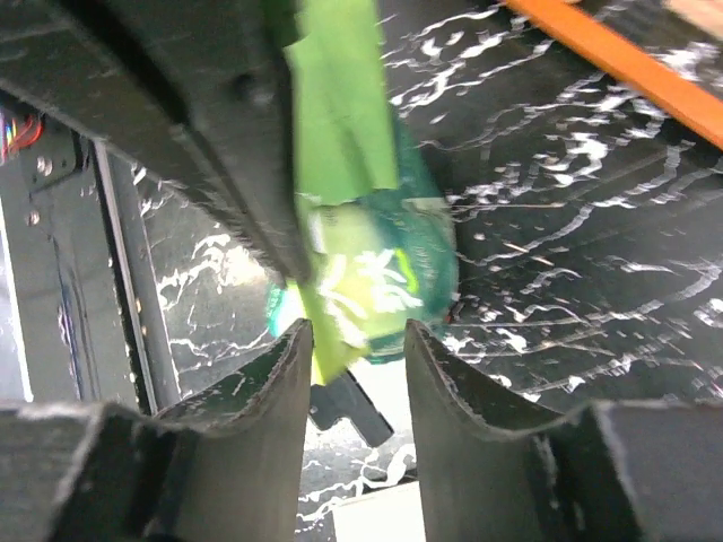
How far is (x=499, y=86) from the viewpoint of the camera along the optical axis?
0.345m

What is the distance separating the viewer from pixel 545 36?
0.340 meters

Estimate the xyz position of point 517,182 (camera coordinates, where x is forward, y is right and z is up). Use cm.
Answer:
(33.4, 11.5, 7.1)

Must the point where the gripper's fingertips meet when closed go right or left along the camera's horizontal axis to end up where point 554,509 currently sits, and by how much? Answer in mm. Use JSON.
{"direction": "right", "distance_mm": 21}

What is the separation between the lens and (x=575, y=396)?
308 mm

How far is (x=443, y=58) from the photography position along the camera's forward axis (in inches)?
14.16

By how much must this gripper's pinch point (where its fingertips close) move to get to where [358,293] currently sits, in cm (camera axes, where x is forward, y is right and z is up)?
(4.8, -0.1, 1.2)

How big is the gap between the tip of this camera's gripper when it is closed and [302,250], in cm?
3.4

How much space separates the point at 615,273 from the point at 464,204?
117 millimetres

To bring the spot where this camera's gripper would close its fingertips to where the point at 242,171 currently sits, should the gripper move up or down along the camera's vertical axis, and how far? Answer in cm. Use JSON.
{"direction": "up", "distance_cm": 4.7}

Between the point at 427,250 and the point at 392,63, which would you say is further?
the point at 392,63

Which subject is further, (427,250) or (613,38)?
(613,38)

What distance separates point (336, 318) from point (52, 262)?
0.406 metres

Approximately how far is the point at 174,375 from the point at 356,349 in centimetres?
27.9

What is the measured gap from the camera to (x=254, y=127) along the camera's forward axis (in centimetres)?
10.6

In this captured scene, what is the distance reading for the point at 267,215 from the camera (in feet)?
0.426

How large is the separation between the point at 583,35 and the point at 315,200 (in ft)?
0.830

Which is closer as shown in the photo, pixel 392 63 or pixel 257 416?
pixel 257 416

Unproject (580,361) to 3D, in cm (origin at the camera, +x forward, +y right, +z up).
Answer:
(30.9, 15.1, -6.1)

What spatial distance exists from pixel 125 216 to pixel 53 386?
0.594 ft

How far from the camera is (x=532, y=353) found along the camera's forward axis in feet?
1.044

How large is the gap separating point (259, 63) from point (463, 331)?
0.896 feet

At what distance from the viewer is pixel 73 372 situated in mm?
423

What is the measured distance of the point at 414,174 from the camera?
278 mm

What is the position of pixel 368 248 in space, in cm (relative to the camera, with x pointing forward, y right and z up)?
(20.9, 0.1, 1.3)

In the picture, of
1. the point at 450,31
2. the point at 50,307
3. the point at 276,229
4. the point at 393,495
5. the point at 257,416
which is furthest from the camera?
the point at 50,307

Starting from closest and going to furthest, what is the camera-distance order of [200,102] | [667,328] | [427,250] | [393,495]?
[200,102] < [427,250] < [667,328] < [393,495]
